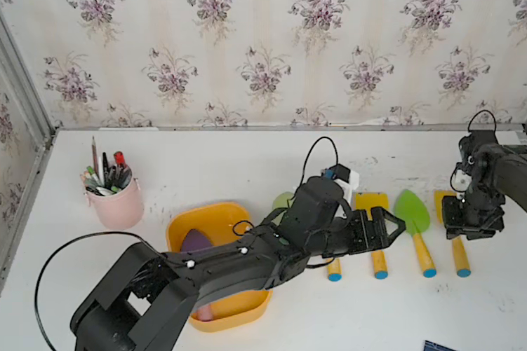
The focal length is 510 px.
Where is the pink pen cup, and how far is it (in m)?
(111, 189), 0.958 m
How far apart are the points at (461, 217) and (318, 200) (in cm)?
35.4
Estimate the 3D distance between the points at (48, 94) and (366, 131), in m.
0.758
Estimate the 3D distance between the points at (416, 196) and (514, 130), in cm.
36.4
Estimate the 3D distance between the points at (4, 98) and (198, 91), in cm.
41.5
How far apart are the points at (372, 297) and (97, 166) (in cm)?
58.9
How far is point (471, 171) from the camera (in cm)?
80.9
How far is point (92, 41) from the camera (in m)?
1.088
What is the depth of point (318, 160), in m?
0.732
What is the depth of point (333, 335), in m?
0.917
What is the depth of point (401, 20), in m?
1.072
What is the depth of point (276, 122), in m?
1.262
